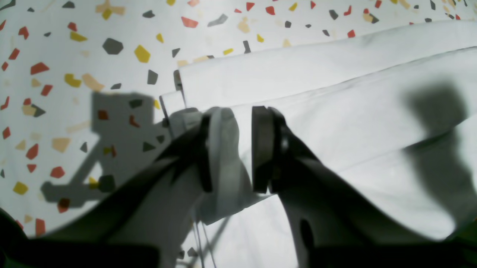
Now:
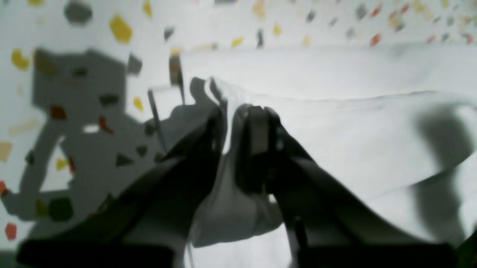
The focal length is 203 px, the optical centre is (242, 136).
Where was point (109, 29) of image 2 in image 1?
[134, 55]
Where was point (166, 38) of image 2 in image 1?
[173, 56]
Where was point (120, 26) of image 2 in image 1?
[141, 53]
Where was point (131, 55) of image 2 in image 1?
[149, 71]
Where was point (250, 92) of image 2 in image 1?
[240, 89]
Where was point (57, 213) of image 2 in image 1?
[103, 187]
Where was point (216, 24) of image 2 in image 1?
[210, 41]
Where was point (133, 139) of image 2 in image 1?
[154, 130]
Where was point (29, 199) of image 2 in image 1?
[85, 177]
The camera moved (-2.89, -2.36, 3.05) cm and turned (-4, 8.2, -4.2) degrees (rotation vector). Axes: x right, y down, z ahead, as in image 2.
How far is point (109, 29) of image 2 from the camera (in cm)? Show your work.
Match in image 1: (134, 55)
Lens distortion: small
Without the rotation = (134, 55) rotated by (4, -8.2, 4.2) degrees = (97, 19)
Disparity in x = 97 − 109 = -12 px
Pixels from centre = 97 − 242 = -145 px
Depth = (focal length × move right − pixels from centre × move ahead) / disparity = (203 × (-2.89) − (-145) × 3.05) / (-12) = (-586.67 − (-442.25)) / (-12) = -144.42 / (-12) = 12.0 cm
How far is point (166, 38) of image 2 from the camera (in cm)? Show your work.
Match in image 1: (173, 56)
Lens distortion: small
Without the rotation = (173, 56) rotated by (4, -8.2, 4.2) degrees = (143, 27)
Disparity in x = 143 − 166 = -23 px
Pixels from centre = 143 − 242 = -99 px
Depth = (focal length × move right − pixels from centre × move ahead) / disparity = (203 × (-2.89) − (-99) × 3.05) / (-23) = (-586.67 − (-301.95)) / (-23) = -284.72 / (-23) = 12.4 cm
